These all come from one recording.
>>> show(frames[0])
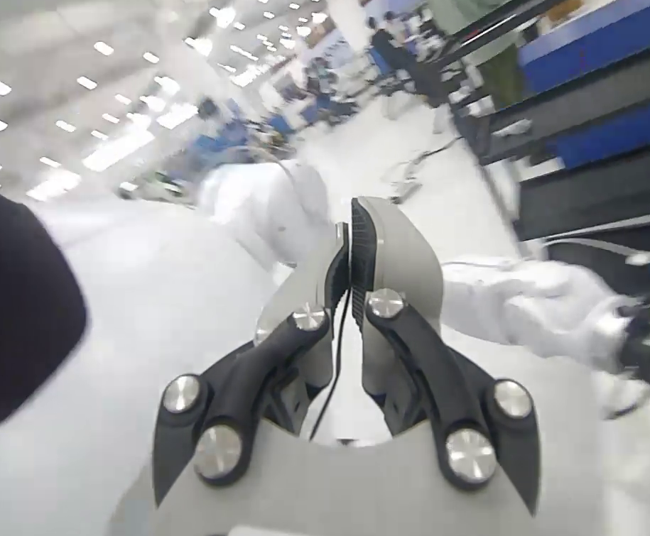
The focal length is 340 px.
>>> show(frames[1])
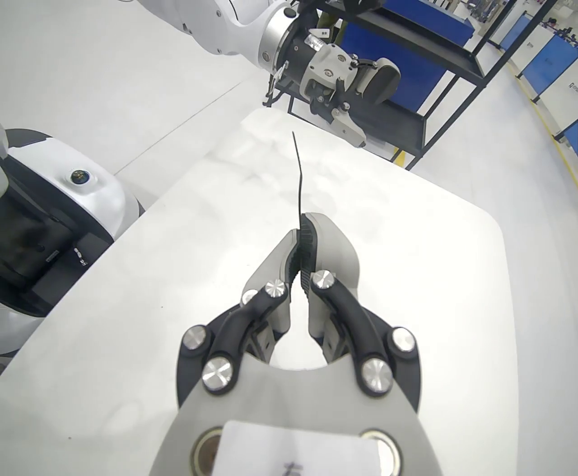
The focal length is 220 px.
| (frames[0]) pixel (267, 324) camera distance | 10 centimeters |
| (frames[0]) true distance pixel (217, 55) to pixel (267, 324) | 597 centimeters |
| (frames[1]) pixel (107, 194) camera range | 60 centimeters |
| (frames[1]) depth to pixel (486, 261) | 39 centimeters |
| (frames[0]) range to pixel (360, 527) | 6 centimeters |
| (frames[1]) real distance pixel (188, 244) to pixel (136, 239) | 6 centimeters |
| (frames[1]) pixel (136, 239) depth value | 26 centimeters |
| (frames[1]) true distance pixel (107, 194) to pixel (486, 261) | 95 centimeters |
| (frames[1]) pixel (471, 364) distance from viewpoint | 28 centimeters |
